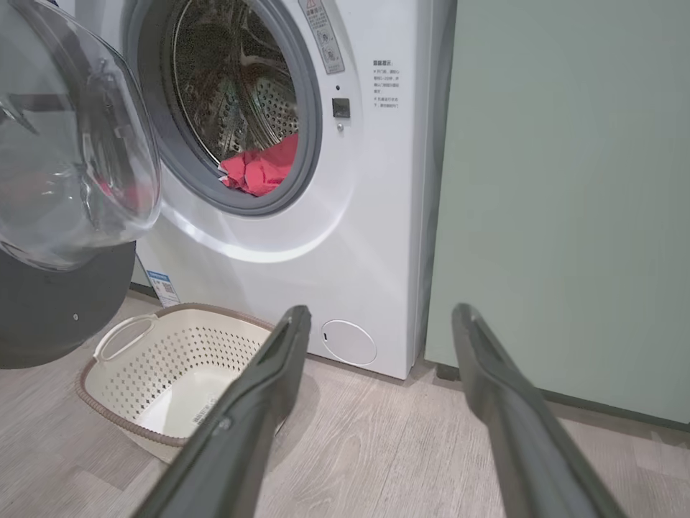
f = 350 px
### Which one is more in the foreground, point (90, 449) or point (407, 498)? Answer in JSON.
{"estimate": "point (407, 498)"}

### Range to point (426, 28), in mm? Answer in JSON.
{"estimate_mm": 380}

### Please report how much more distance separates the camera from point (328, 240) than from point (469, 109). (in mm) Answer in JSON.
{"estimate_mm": 163}

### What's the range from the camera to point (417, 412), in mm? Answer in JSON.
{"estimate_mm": 632}

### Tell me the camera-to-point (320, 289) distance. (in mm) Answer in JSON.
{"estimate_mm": 628}

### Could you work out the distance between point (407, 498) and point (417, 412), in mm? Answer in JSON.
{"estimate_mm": 159}

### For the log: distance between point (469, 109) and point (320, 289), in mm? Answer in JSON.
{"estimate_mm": 368}

